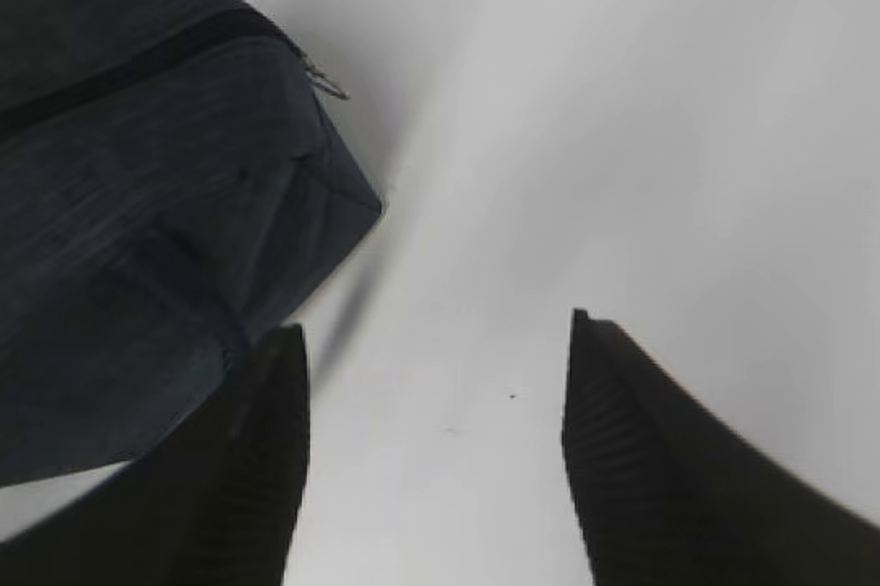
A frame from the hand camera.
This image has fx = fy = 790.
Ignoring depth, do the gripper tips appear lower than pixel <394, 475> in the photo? No.
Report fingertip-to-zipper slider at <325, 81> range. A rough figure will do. 33 centimeters.
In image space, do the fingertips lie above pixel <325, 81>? No.
